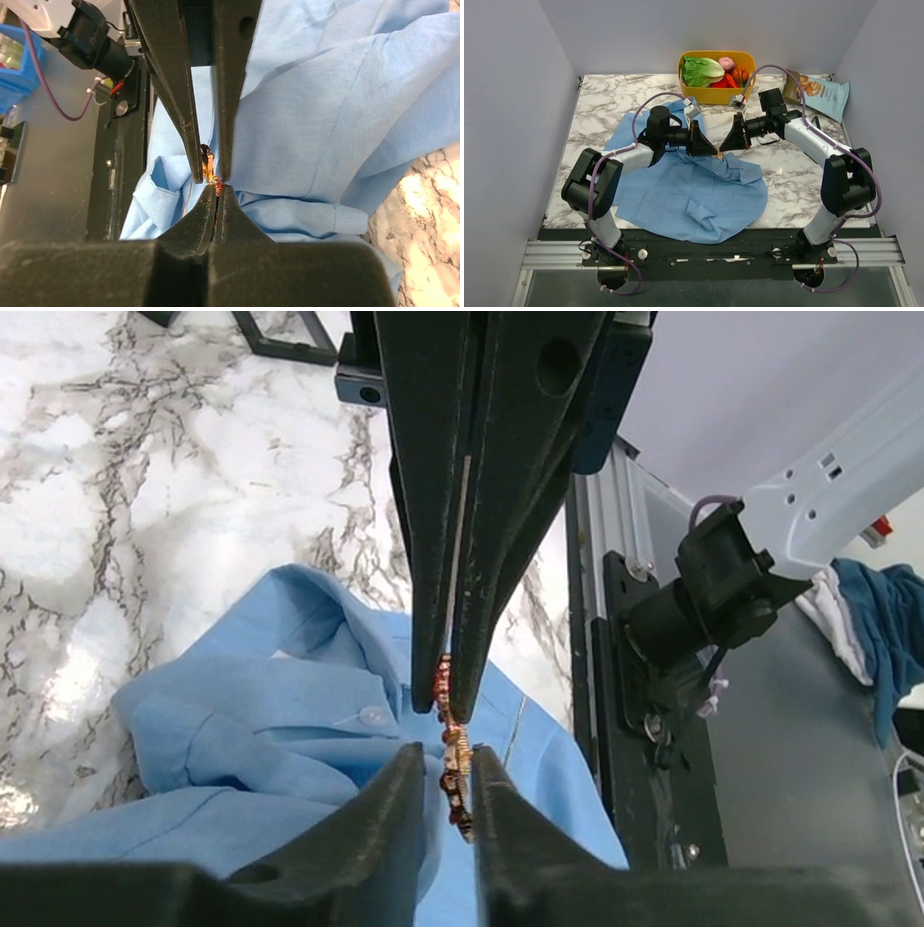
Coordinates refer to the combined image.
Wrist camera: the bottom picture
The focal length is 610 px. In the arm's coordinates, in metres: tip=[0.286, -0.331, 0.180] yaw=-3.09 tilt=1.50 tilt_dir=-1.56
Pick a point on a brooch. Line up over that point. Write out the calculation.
Brooch: pixel (458, 771)
Spot straight below the gripper: (250, 908)
Offset right in the picture: about 0.000 m
Offset up in the picture: about -0.006 m (as if seen from straight overhead; perspective puts the point's pixel above the landing spot)
Picture right, in the arm's axes = (cos(yaw), sin(yaw)) = (cos(-3.09), sin(-3.09)) = (-0.999, -0.052)
Picture up, in the arm's axes = (-sin(yaw), cos(yaw)) = (0.052, -0.999)
Move = offset right * picture right + offset up * picture up = 0.000 * (-0.999, -0.052) + (-0.006) * (0.052, -0.999) = (0.000, 0.006) m
New position = tip + move = (0.286, -0.331) + (0.000, 0.006) = (0.286, -0.325) m
Length of the move = sqrt(0.000^2 + 0.006^2) = 0.006 m
Lined up before the move (within 0.02 m)? 0.006 < 0.02, so yes
